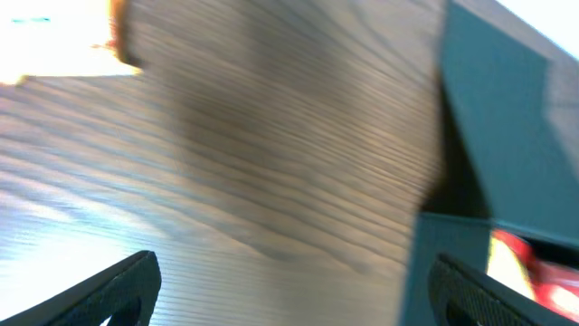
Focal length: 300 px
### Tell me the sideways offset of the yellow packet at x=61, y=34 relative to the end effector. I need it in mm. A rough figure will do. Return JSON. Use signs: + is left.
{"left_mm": 139}

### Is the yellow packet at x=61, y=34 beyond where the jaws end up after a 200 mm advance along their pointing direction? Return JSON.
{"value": false}

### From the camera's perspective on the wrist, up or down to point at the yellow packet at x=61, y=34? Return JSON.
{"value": "up"}

